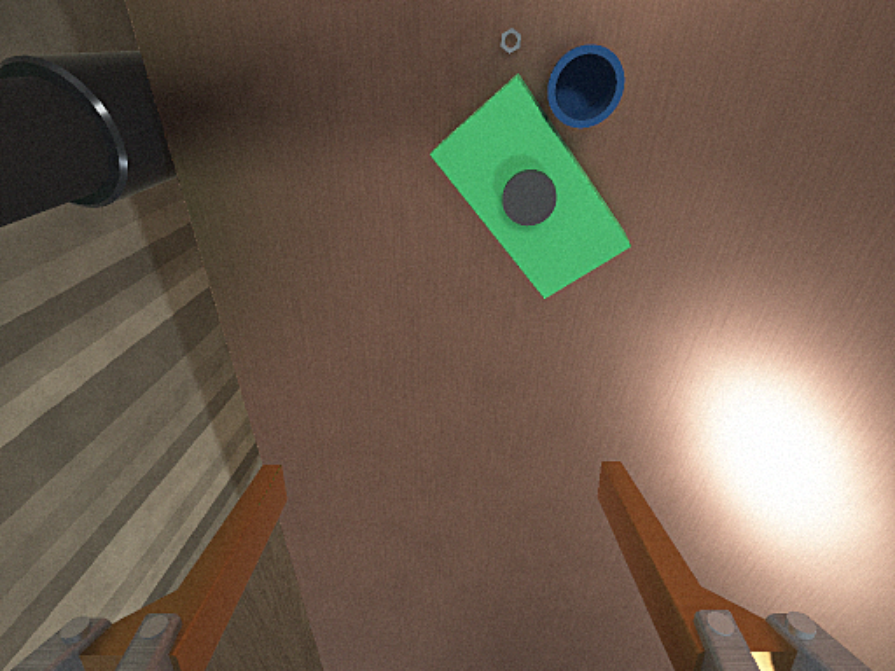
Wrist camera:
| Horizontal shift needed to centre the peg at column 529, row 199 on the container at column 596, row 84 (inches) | 2 |
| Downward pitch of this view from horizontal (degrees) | 56 |
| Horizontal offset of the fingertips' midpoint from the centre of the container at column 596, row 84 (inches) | 4 |
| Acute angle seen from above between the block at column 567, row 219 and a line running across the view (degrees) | 49 |
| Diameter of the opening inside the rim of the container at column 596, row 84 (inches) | 1 |
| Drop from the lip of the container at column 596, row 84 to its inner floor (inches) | 1 |
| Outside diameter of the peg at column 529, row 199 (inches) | 1 |
